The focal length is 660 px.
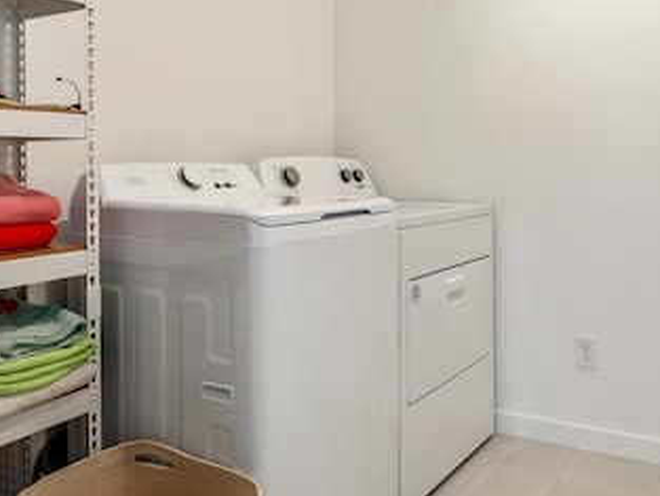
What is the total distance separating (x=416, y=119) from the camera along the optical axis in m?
2.63

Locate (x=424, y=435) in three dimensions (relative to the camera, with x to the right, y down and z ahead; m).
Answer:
(0.29, 0.55, 2.01)

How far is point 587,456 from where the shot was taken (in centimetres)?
232

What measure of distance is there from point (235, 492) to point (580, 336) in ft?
4.80

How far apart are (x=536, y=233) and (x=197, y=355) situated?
1432 mm

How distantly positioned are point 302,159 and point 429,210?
0.55m

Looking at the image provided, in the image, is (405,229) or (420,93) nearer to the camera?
(405,229)

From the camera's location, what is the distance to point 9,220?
134 cm

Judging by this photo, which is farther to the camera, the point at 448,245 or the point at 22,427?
the point at 448,245

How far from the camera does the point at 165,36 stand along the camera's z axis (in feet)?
6.67

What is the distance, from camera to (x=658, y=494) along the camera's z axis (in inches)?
80.4

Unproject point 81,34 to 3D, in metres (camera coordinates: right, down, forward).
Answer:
(-0.67, -0.59, 1.80)

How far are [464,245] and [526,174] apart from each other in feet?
1.41

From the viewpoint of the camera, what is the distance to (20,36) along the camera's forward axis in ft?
5.34

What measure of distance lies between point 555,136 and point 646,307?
0.68 meters

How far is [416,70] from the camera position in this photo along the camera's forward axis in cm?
260

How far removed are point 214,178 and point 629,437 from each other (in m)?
1.67

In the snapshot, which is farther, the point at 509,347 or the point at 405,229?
the point at 509,347

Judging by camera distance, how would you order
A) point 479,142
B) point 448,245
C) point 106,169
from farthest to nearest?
1. point 479,142
2. point 448,245
3. point 106,169

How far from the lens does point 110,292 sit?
165 cm

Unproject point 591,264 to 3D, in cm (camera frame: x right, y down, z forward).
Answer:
(94, 6, 231)

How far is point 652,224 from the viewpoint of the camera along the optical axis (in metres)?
2.18

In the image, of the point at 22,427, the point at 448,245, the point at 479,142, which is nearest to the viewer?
the point at 22,427
